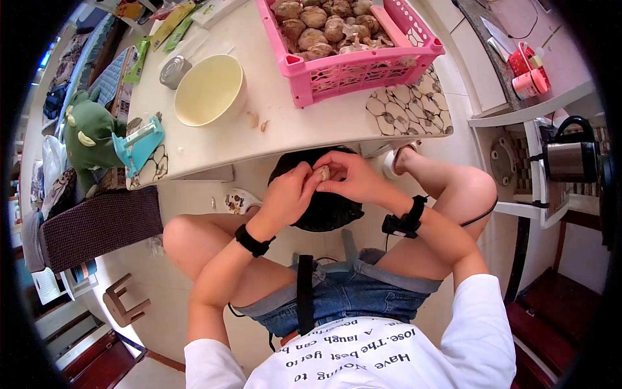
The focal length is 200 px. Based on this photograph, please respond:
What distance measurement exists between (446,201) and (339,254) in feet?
1.71

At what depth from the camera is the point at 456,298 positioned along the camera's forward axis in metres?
0.20

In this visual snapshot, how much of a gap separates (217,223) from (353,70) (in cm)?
39.1

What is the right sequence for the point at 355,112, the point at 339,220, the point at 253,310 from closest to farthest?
the point at 355,112
the point at 253,310
the point at 339,220

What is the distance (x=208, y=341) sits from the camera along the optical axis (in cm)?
19.5

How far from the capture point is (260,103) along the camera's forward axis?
11.21 inches

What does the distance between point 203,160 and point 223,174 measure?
48.7 cm

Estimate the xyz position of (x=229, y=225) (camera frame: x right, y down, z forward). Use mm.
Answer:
(-187, 57, 416)

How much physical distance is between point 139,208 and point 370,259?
0.97 meters

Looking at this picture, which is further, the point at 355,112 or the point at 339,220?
the point at 339,220

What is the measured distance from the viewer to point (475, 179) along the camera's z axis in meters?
0.30

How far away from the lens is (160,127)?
0.28 meters

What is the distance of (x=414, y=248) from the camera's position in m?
0.41

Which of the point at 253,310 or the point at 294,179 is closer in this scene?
the point at 294,179

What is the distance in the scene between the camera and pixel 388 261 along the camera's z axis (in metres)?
0.45

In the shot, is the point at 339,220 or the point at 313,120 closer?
the point at 313,120

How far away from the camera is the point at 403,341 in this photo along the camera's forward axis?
0.18 m

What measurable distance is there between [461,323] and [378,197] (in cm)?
22.4

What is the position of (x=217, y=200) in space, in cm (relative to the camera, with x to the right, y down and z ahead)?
(-41.0, 0.2, 78.4)

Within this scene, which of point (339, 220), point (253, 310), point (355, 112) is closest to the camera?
point (355, 112)

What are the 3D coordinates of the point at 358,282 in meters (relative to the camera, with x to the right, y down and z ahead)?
(0.102, 0.186, 0.416)

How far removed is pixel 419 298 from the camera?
36.1 cm

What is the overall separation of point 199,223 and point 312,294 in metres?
0.28
